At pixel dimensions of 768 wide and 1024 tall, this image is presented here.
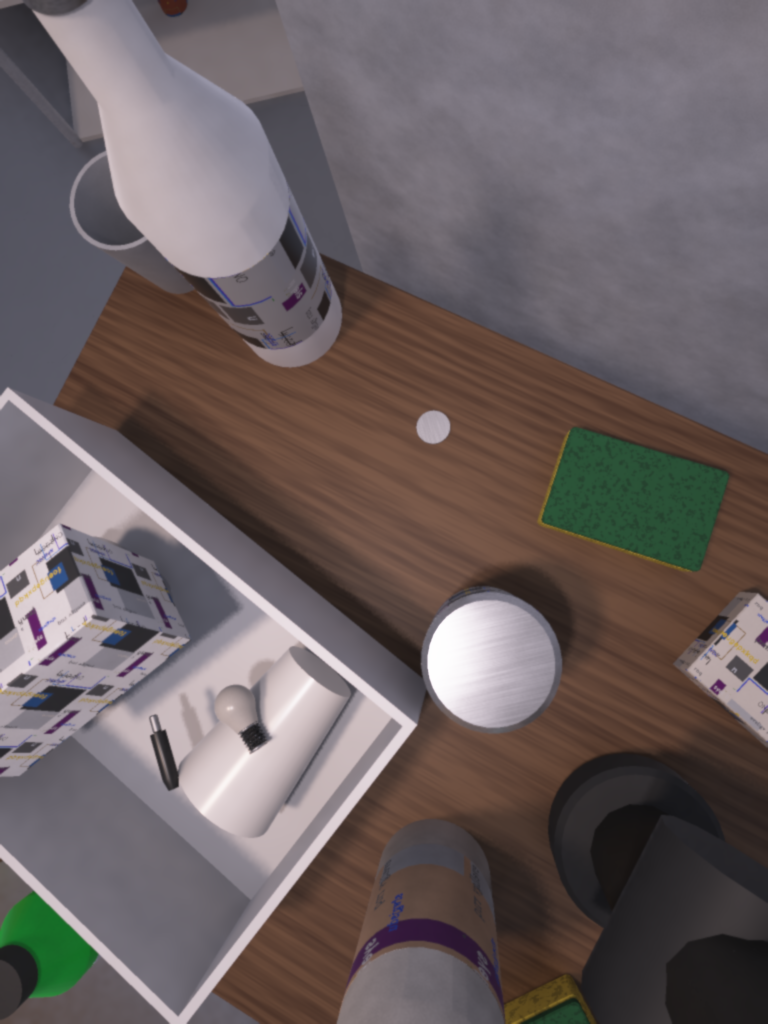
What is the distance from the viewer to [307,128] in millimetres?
1225

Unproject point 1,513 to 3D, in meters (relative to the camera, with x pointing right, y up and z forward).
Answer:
(-0.257, -0.001, 0.432)

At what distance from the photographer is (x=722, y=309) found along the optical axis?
0.647 m

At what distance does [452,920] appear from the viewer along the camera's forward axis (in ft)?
1.045

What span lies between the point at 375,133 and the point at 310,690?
555 mm

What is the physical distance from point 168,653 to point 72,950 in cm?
17.5

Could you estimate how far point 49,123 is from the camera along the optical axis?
1.290 m

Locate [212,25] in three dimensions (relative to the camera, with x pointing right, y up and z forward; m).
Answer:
(-0.335, 0.951, 1.255)

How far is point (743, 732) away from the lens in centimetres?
42.2

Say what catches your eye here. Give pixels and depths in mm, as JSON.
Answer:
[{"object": "can", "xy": [490, 660], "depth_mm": 337}, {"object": "bulb", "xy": [240, 715], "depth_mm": 378}]

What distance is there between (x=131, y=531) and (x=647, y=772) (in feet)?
1.277

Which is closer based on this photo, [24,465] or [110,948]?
[110,948]

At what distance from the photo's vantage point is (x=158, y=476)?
1.453 ft

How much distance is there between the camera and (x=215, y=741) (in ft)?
1.311

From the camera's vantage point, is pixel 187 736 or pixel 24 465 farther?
pixel 187 736

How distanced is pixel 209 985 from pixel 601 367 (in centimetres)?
85.5

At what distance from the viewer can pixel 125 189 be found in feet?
0.920

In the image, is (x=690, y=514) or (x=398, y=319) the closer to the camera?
(x=690, y=514)
